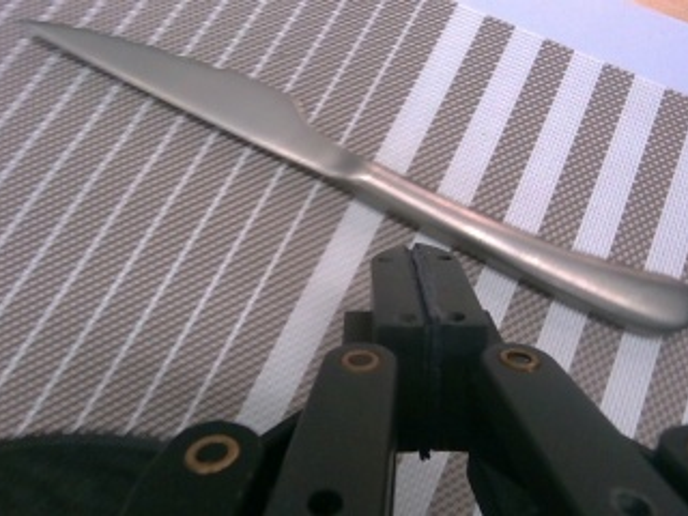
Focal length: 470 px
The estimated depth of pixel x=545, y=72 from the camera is 159 millimeters.
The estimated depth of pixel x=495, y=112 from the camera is 155 millimeters.
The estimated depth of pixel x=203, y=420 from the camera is 128 millimeters.
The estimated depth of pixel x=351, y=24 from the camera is 165 millimeters.
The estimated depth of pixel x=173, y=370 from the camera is 132 millimeters.
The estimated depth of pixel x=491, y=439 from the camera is 69 millimeters.
